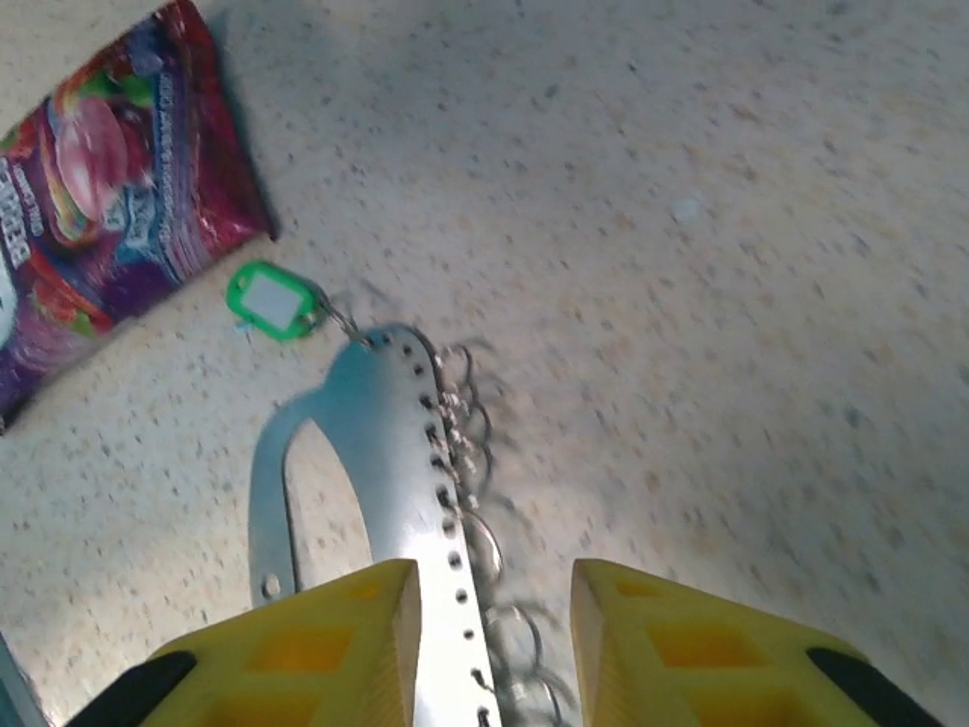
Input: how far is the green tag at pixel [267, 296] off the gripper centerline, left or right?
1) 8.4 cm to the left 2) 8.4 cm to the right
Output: 1) 8.4 cm to the left
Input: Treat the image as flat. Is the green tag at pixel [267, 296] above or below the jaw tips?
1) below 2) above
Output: 2) above
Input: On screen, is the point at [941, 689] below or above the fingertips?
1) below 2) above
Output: 1) below
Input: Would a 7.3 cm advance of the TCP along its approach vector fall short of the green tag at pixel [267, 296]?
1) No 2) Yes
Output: 2) Yes
